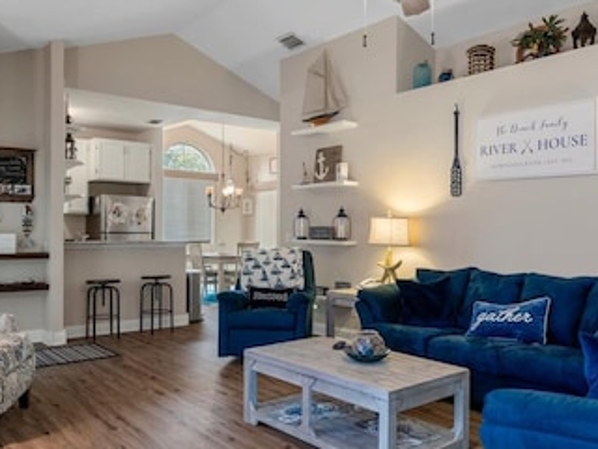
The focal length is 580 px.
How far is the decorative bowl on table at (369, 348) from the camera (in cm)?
324.3
